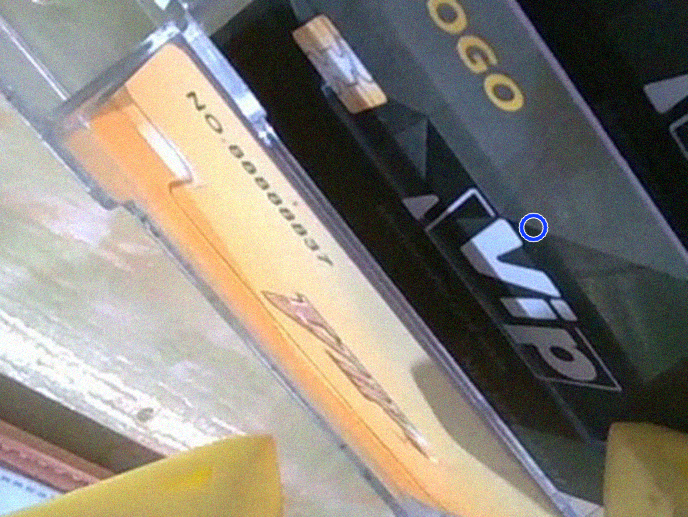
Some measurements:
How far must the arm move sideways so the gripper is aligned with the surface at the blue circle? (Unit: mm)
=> right: 9
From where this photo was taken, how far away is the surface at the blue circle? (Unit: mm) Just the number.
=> 79
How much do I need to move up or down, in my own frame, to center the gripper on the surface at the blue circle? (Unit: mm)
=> up: 33
